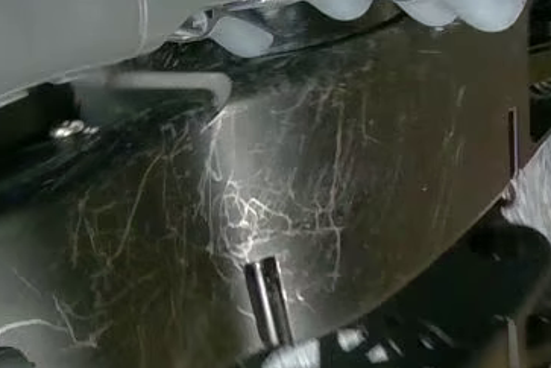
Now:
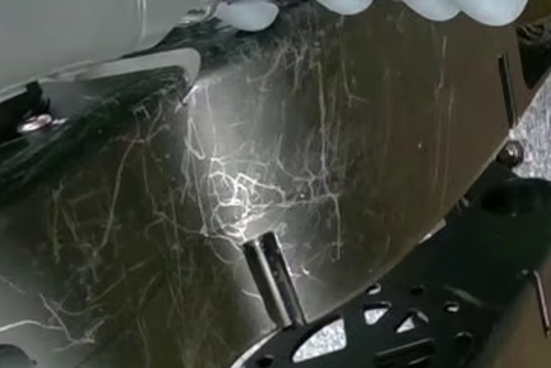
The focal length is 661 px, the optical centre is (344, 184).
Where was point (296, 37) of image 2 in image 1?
[324, 76]
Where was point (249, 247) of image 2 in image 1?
[250, 268]
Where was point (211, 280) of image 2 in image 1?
[210, 296]
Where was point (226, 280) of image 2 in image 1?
[224, 297]
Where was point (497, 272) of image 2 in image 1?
[477, 313]
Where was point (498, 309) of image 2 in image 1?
[469, 350]
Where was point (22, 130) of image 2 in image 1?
[53, 134]
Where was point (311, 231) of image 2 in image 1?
[311, 261]
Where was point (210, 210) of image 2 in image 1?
[218, 229]
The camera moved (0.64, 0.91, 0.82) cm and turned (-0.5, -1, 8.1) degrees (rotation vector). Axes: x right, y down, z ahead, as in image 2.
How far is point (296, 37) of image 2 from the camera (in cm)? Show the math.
Match in image 1: (324, 76)
Lens distortion: small
With the camera's turn undone = (324, 76) rotated by (0.5, 1, -8.1) degrees = (320, 73)
Disparity in y = 73 - 37 = 36 px
Pixels from centre = 73 - 184 = -111 px
Depth = (focal length × move down - pixels from centre × move ahead) / disparity = (661 × 0.91 - (-111) × 0.82) / 36 = (601.51 - (-91.02)) / 36 = 692.53 / 36 = 19.2 cm
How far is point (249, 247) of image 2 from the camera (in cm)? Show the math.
Match in image 1: (250, 268)
Lens distortion: small
With the camera's turn undone = (250, 268) rotated by (0.5, 1, -8.1) degrees = (274, 274)
Disparity in y = 274 - 247 = 27 px
Pixels from centre = 274 - 184 = 90 px
Depth = (focal length × move down - pixels from centre × move ahead) / disparity = (661 × 0.91 - 90 × 0.82) / 27 = (601.51 - 73.8) / 27 = 527.71 / 27 = 19.5 cm
